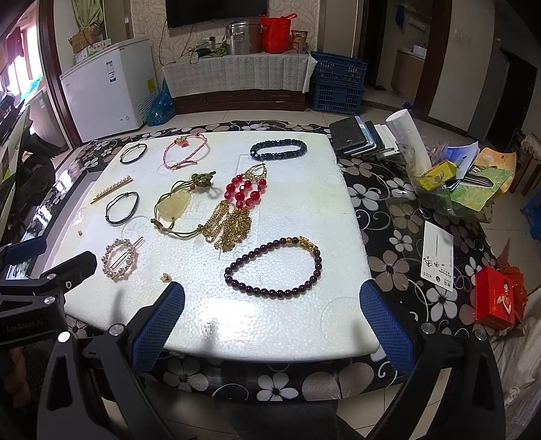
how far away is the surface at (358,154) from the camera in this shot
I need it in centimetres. about 41.8cm
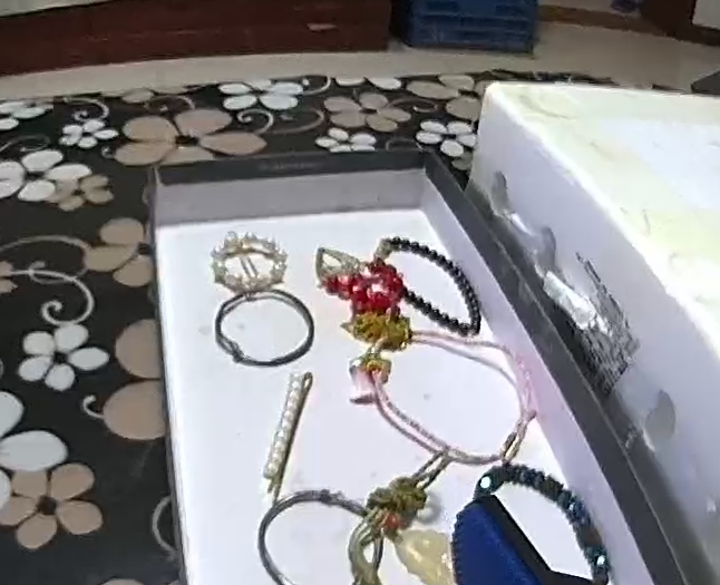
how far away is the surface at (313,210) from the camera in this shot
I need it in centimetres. about 40.6cm
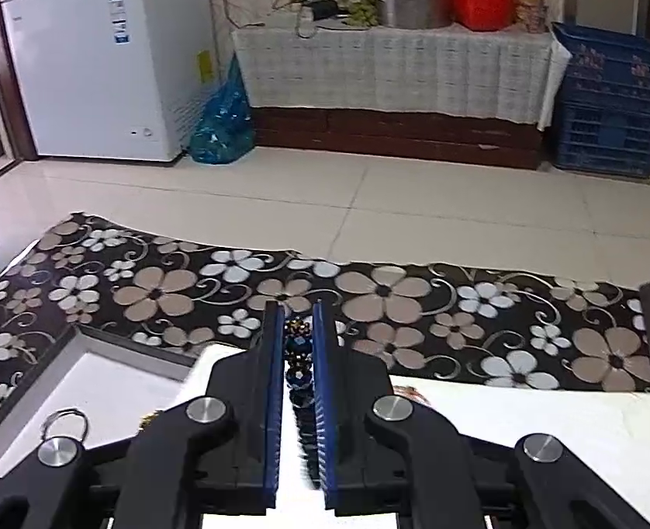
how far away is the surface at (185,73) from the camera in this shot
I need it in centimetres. about 174.7cm
